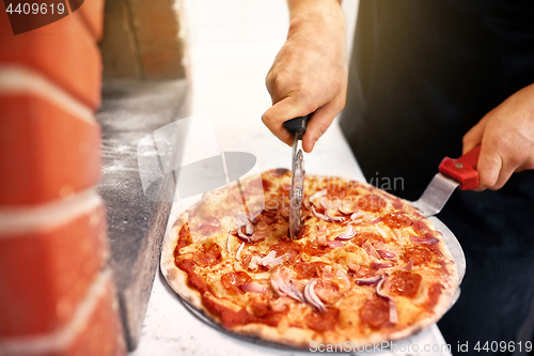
I want to know how far the pizza at [315, 269] is from point [320, 121]. -> Roughly 18.3 cm
Compare the pizza at [315, 269] with point [320, 121]: which one is closer to the camera? -> The pizza at [315, 269]
What distance separates point [30, 172] from the camera? -> Roughly 21.6 cm
What's the 3D distance point [444, 287] to point [30, 172]? -> Roughly 36.5 cm
